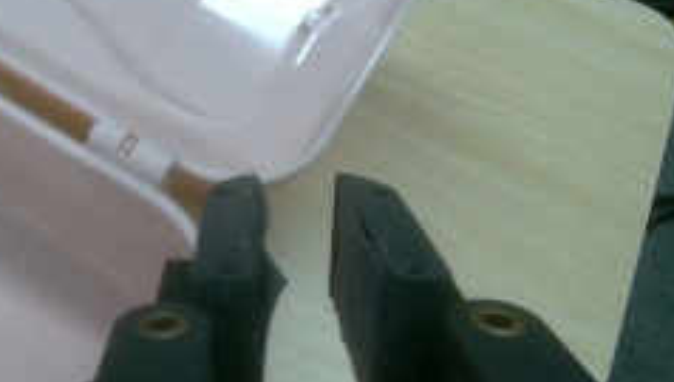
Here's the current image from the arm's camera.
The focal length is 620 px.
Give the depth of pixel (579, 72) relative to the camera.
Options: 13.2 inches | 3.1 inches | 27.3 inches | 6.3 inches
13.2 inches
I wonder if pixel (446, 346) is further away from the camera than pixel (58, 326).
Options: No | Yes
No
How far back from the lens is pixel (460, 357)?
Options: 1.3 inches | 2.7 inches
2.7 inches
Which is closest to the camera between pixel (480, 363) and pixel (264, 69)?
Options: pixel (480, 363) | pixel (264, 69)
pixel (480, 363)
Find the distance between pixel (516, 343) and the camera.
Options: 2.7 inches | 0.3 inches | 0.6 inches | 1.3 inches
2.7 inches
Please estimate how far pixel (58, 326) lies from pixel (579, 72).
Options: 6.7 inches | 17.9 inches | 11.0 inches | 29.4 inches
11.0 inches
